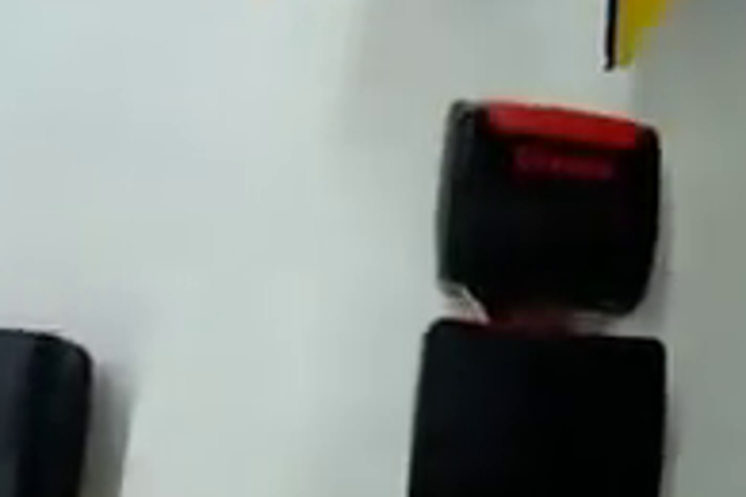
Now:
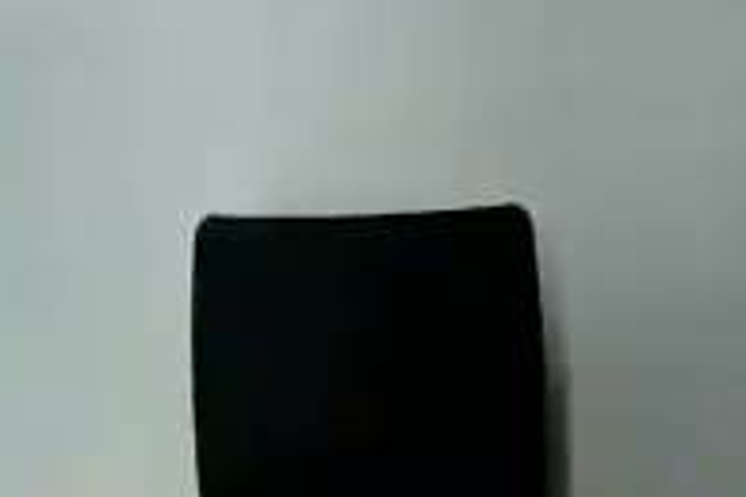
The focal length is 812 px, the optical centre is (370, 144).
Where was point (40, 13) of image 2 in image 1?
out of view
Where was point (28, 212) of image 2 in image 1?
out of view
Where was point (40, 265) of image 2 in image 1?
out of view
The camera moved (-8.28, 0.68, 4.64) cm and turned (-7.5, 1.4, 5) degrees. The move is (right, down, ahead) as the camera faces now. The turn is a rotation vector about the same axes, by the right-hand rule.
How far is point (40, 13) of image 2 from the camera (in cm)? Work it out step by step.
Same point in image 1: out of view, so can't triangulate
Estimated depth ≈ 16.6 cm
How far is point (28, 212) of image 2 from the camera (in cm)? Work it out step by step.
Same point in image 1: out of view, so can't triangulate
Estimated depth ≈ 15.0 cm
